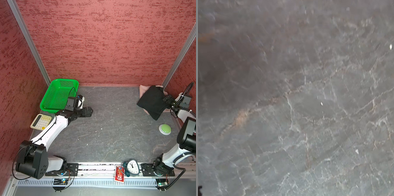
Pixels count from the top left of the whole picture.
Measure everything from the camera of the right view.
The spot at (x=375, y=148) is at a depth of 29.2 centimetres.
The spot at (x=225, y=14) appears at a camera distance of 25.1 centimetres.
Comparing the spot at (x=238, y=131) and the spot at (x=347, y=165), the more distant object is the spot at (x=347, y=165).
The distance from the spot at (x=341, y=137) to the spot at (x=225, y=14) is 21.6 centimetres.
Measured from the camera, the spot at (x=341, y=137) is 27.6 centimetres away.
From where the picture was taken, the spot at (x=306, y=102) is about 26.8 centimetres away.
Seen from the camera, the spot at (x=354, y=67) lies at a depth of 30.4 centimetres.
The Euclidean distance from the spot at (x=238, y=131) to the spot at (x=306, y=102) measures 9.2 centimetres.
